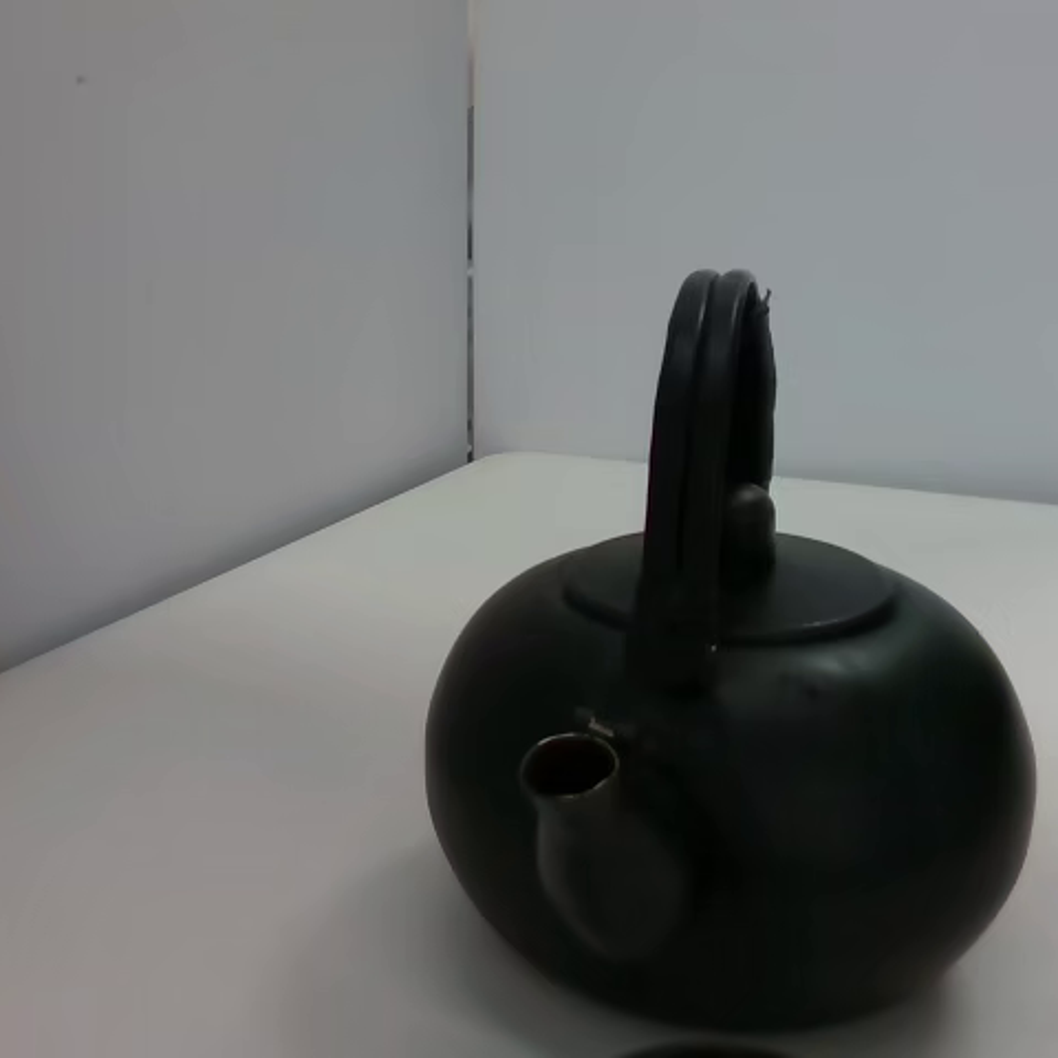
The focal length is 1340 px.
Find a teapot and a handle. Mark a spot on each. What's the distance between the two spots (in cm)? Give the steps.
Teapot: at (730, 765), depth: about 24.6 cm
Handle: at (710, 527), depth: about 25.2 cm
Difference across the image: about 4.4 cm
Depth difference = 25.2 - 24.6 = 0.6 cm
Distance = sqrt(difference across the image^2 + depth difference^2) = sqrt(4.4^2 + 0.6^2) = 4.4 cm
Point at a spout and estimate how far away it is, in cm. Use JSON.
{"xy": [613, 876], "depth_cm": 22.6}
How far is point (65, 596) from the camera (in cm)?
52.0
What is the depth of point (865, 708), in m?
0.254
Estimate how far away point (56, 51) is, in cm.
47.9
